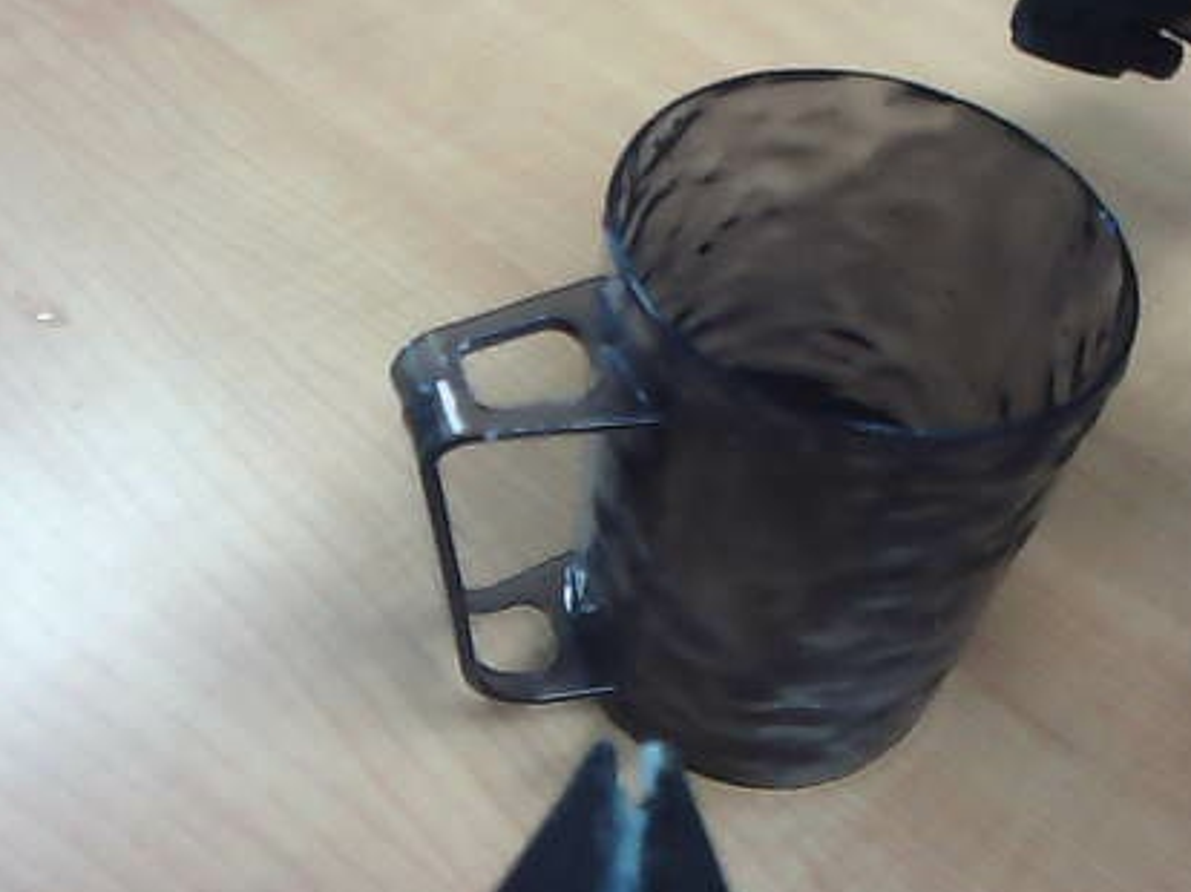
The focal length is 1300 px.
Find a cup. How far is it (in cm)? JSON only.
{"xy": [858, 326], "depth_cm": 24.1}
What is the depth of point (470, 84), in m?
0.35
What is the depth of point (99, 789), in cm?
20.3
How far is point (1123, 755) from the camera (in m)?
0.24
